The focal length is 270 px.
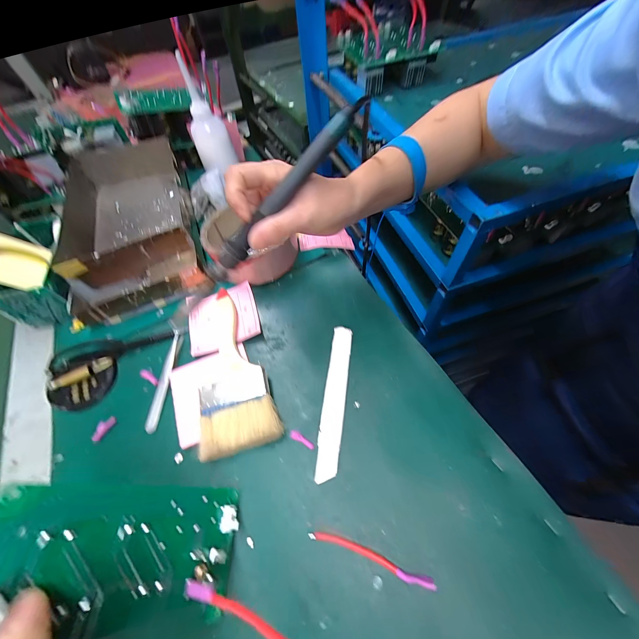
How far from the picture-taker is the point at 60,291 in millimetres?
329

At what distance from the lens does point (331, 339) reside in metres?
0.320

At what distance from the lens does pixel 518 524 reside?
8.61 inches

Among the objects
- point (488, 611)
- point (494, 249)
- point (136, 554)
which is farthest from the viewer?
point (494, 249)

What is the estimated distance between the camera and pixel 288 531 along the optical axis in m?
0.232

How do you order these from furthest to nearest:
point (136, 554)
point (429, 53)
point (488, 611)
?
point (429, 53) > point (488, 611) > point (136, 554)

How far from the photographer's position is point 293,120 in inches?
31.76

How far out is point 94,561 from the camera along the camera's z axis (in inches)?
5.76

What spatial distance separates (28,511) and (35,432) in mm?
226

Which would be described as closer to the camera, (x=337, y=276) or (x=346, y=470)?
(x=346, y=470)

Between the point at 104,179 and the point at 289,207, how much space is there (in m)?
0.487

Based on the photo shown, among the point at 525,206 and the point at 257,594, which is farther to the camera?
the point at 525,206

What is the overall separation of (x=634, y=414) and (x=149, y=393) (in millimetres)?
559

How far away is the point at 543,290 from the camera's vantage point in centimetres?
50.8

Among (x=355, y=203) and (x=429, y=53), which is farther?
(x=429, y=53)

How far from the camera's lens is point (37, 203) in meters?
0.425

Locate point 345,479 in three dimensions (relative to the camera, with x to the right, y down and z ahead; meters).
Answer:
(0.024, 0.147, 0.248)

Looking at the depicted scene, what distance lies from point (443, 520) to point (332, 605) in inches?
4.24

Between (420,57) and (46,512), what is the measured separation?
30.08 inches

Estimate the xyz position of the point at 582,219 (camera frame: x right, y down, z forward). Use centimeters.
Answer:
(40.6, -15.4, 41.7)

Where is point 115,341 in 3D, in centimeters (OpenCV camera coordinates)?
(-25.4, 2.7, 33.6)

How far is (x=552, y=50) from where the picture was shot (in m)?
0.201

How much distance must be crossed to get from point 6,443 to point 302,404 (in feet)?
1.031
